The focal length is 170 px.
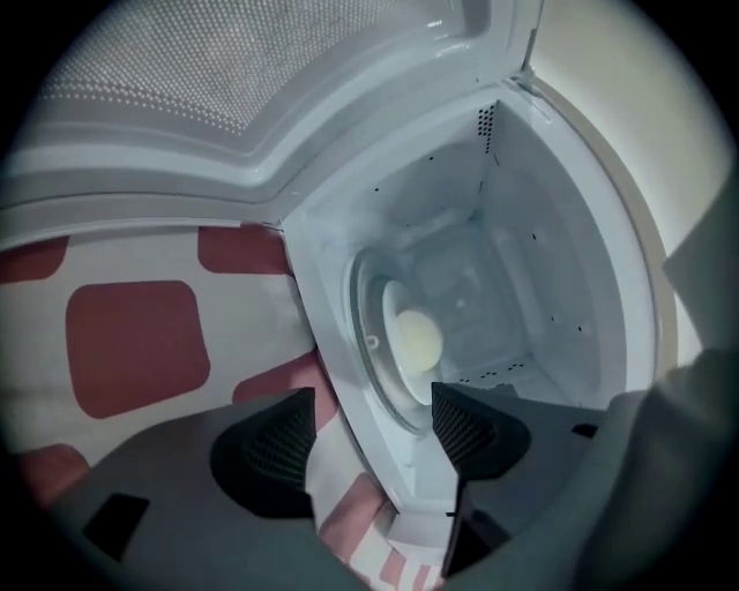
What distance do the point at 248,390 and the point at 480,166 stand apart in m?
0.286

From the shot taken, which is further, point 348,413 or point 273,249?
point 273,249

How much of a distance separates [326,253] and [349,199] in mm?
53

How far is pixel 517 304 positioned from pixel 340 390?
0.318m

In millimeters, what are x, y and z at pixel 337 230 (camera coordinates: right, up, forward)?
(-35, 71, 173)

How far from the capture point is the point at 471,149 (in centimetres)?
11.5

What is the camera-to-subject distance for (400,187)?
0.583ft

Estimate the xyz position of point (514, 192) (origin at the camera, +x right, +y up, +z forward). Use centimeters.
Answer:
(14.5, 10.8, 13.2)

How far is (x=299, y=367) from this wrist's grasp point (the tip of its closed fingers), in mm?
72

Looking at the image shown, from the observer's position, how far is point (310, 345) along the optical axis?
150 millimetres

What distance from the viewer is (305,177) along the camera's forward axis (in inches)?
4.16

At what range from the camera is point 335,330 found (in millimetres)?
128

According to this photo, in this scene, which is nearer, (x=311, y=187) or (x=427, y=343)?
(x=311, y=187)

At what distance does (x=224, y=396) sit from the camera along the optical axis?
0.263 feet

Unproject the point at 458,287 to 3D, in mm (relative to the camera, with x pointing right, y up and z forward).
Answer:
(172, 20, 322)

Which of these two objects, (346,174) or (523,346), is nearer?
(346,174)

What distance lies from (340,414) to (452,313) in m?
0.278

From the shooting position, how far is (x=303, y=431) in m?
0.071

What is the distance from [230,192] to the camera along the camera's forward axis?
8.3 centimetres

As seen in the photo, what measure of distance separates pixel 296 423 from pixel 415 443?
143 mm

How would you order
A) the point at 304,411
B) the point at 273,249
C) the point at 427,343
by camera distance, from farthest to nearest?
1. the point at 427,343
2. the point at 273,249
3. the point at 304,411

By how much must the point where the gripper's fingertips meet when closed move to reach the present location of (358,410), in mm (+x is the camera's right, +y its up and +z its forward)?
(-18, -35, 13)

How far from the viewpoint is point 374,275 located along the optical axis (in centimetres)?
20.2

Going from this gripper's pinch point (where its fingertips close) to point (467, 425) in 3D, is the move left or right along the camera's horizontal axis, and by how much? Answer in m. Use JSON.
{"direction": "right", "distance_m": 0.029}

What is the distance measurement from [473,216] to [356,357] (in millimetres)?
305

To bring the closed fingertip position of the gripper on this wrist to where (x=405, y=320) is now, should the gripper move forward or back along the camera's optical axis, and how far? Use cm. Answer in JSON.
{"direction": "forward", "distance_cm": 8.1}

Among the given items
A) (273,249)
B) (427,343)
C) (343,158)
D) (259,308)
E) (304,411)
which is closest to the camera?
(304,411)
